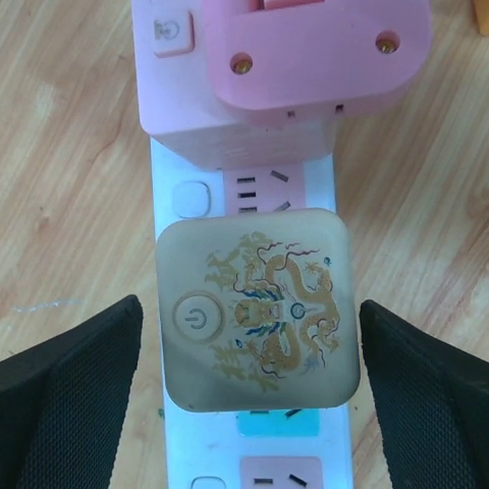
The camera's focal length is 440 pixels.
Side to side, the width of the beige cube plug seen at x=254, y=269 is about 5 cm.
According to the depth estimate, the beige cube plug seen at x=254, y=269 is 12 cm from the camera.
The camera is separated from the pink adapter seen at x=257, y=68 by 11 cm.
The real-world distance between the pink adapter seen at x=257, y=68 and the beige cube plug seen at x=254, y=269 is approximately 5 cm.
